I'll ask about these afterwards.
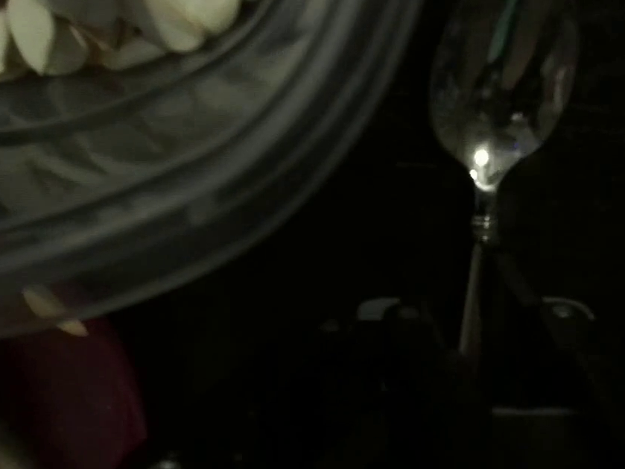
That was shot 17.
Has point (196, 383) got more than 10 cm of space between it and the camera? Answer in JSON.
{"value": true}
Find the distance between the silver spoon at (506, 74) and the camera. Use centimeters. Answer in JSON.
{"value_cm": 13.4}
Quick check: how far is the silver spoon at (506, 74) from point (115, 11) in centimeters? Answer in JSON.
{"value_cm": 9.2}
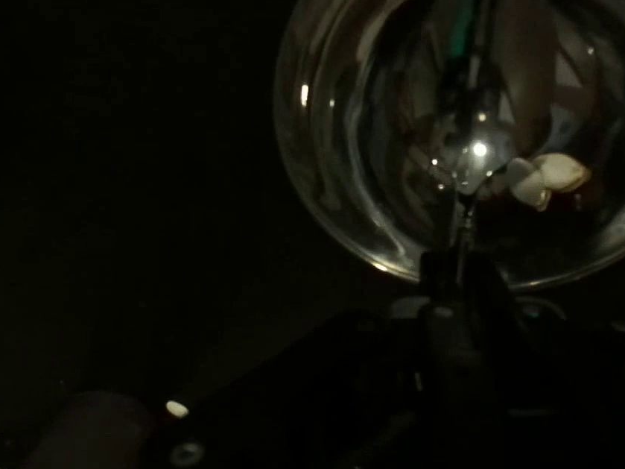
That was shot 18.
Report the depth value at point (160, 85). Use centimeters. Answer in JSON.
{"value_cm": 22.0}
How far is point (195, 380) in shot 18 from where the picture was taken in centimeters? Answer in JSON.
{"value_cm": 34.3}
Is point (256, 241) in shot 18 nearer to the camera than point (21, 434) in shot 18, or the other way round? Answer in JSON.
{"value": "point (256, 241) in shot 18"}
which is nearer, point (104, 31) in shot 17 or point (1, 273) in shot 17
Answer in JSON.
{"value": "point (1, 273) in shot 17"}
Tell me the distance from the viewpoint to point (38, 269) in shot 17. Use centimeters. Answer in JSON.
{"value_cm": 7.8}
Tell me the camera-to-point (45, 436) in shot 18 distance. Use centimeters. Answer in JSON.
{"value_cm": 34.9}
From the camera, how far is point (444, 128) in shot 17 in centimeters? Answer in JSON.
{"value_cm": 14.1}
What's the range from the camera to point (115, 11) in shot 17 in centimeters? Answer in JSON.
{"value_cm": 11.9}
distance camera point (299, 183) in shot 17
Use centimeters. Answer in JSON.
{"value_cm": 7.6}
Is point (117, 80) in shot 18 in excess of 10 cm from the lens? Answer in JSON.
{"value": true}
